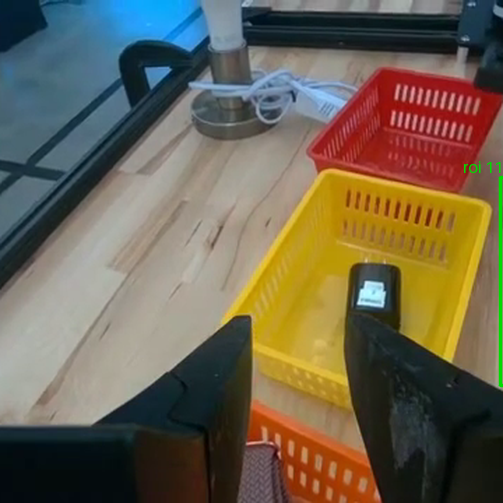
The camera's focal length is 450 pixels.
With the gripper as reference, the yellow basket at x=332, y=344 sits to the right.
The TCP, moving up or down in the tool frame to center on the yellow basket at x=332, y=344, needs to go 9.5 cm down.
